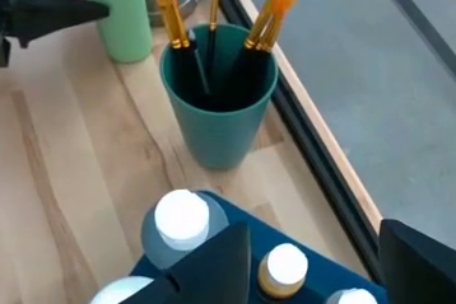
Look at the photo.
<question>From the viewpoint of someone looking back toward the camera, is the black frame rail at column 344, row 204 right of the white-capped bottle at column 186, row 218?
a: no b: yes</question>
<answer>a</answer>
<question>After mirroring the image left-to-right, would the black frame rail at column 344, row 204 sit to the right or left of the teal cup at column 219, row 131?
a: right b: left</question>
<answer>b</answer>
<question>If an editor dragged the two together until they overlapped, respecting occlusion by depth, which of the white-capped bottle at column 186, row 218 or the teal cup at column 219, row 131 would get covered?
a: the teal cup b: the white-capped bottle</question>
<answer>a</answer>
